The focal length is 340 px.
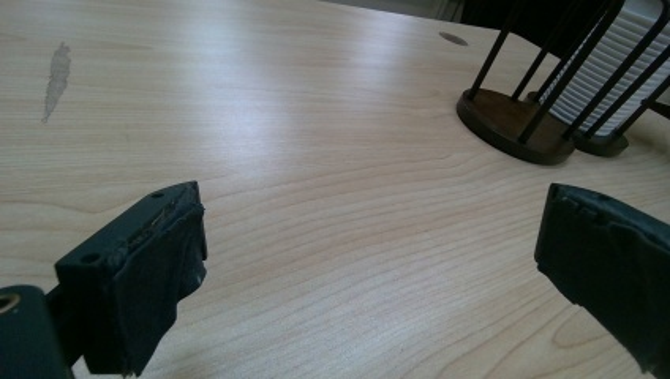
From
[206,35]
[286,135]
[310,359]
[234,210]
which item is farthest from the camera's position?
[206,35]

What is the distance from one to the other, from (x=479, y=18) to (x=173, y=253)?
1.75 m

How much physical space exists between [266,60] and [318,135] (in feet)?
0.35

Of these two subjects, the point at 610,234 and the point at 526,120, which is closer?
the point at 610,234

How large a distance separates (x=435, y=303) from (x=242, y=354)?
84 mm

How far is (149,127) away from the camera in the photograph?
0.622ft

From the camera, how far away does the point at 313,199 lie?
0.593ft

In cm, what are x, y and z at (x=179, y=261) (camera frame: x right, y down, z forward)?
(-3.4, 1.6, 7.5)

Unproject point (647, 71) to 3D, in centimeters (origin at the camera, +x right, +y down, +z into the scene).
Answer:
(25.7, -9.7, 28.1)

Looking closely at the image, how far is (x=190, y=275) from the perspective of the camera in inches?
3.16

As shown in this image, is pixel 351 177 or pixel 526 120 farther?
pixel 526 120

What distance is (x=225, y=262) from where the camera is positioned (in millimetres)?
140

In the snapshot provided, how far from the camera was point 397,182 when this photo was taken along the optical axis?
0.21 meters

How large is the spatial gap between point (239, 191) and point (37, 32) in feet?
0.65

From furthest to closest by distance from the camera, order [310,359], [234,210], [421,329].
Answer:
[234,210] → [421,329] → [310,359]

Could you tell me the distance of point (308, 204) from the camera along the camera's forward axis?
17.7 cm

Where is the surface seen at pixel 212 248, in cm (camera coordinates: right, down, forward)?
(-5.1, 2.5, 14.3)

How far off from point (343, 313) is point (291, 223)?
50 millimetres

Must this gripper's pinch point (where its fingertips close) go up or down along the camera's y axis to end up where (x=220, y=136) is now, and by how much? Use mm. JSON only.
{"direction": "up", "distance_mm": 38}

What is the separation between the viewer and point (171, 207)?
75 millimetres

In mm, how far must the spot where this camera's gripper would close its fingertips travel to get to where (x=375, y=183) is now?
93

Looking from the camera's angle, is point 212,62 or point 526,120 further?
point 526,120

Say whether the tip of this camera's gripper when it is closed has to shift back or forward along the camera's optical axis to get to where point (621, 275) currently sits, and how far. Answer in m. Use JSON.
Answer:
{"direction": "back", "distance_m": 0.047}

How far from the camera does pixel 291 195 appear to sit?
7.05 inches

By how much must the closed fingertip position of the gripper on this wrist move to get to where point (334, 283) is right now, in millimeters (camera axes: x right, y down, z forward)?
(-10, 33, 33)

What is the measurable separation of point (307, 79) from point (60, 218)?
7.88 inches

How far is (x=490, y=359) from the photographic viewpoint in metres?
0.14
